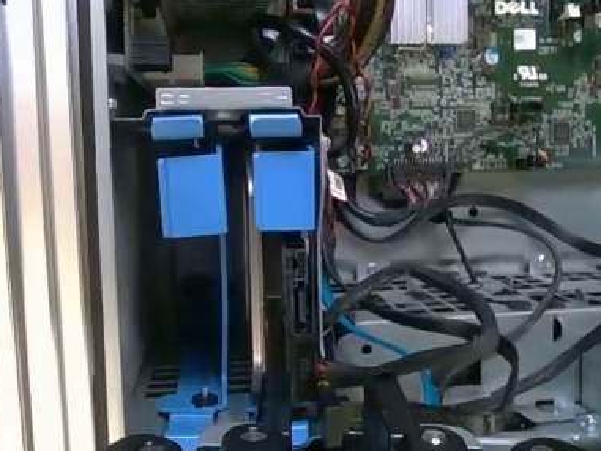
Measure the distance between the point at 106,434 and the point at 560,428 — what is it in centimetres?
19.0

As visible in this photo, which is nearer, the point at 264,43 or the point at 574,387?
the point at 574,387

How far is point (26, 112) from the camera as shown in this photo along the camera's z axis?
0.34 m

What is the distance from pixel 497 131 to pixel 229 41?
16.0 centimetres

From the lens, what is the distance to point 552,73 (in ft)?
1.19

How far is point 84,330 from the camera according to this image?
1.150ft

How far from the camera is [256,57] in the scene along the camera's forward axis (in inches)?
12.47

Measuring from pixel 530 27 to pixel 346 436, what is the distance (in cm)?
26.4

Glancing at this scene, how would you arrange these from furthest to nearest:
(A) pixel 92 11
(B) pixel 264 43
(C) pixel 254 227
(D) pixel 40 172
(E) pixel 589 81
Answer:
(E) pixel 589 81 → (D) pixel 40 172 → (B) pixel 264 43 → (C) pixel 254 227 → (A) pixel 92 11

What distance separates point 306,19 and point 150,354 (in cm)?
18.6

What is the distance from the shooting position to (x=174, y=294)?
344 mm

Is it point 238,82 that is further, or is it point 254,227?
point 238,82

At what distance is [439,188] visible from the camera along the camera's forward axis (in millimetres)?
355

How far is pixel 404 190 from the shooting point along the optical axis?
0.35 meters

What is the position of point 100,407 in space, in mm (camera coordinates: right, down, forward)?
(-63, 57, 195)

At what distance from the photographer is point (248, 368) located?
0.810ft

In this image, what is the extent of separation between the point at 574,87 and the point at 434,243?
0.401 feet

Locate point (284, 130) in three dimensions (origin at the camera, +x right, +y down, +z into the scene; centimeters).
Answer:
(-0.5, -3.1, 20.1)

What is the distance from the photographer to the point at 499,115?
1.178 feet

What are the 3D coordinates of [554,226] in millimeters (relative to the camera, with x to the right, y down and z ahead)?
(149, 0, 372)

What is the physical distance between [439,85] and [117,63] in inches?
7.99

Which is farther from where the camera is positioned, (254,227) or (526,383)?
(526,383)

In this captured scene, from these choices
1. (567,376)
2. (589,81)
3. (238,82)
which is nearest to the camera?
(238,82)
